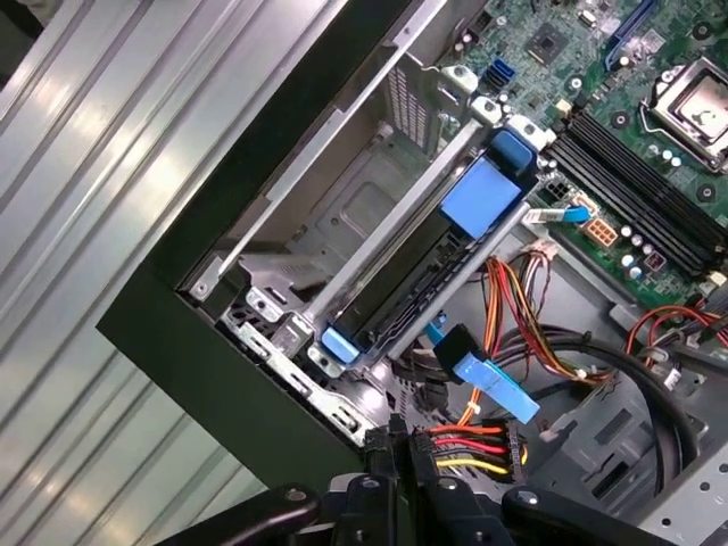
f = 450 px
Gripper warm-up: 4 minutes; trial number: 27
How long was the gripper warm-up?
4 minutes

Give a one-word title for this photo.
Disassembly

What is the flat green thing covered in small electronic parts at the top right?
a motherboard

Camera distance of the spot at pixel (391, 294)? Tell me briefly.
It's roughly 190 mm from the lens.

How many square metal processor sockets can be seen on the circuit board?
one

